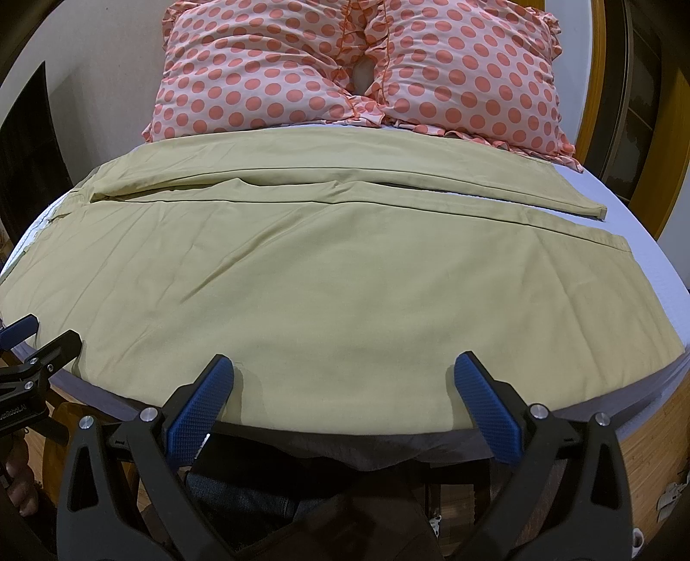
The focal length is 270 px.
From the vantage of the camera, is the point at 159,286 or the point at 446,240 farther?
the point at 446,240

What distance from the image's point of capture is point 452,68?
0.303m

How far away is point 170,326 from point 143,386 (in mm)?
39

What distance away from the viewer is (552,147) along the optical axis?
358mm

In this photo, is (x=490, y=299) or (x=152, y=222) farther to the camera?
(x=152, y=222)

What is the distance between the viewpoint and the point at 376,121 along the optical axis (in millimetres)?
383

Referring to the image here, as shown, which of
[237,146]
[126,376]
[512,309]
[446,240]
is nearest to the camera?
[126,376]

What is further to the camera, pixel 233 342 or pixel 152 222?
pixel 152 222

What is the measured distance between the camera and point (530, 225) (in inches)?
7.47

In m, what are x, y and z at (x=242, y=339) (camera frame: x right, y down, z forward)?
(-0.050, 0.029, 0.121)

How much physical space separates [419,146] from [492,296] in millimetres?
252

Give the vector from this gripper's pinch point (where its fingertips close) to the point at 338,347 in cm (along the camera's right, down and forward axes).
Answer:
(-0.4, -0.6, -0.9)

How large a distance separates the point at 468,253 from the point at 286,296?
121 mm

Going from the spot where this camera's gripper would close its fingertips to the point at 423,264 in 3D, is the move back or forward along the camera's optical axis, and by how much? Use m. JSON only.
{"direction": "forward", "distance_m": 0.028}

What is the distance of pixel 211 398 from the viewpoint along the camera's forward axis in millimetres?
83

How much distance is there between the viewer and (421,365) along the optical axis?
0.113m

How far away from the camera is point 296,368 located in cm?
11.2

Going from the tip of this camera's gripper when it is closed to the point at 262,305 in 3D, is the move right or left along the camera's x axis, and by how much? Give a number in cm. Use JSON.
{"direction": "left", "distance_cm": 4.5}

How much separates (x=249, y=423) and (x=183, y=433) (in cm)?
3.8

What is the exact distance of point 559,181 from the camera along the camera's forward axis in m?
0.286

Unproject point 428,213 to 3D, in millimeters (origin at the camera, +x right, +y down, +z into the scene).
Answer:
(66, -53, 196)

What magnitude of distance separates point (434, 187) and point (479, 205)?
0.045 meters

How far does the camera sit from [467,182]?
0.762 feet

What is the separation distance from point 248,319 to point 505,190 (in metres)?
0.266

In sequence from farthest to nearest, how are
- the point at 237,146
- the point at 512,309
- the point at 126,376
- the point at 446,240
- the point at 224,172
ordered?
1. the point at 237,146
2. the point at 224,172
3. the point at 446,240
4. the point at 512,309
5. the point at 126,376

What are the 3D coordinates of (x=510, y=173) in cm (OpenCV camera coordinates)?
(20.9, -13.5, 26.8)

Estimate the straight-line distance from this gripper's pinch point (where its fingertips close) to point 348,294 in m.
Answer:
0.032
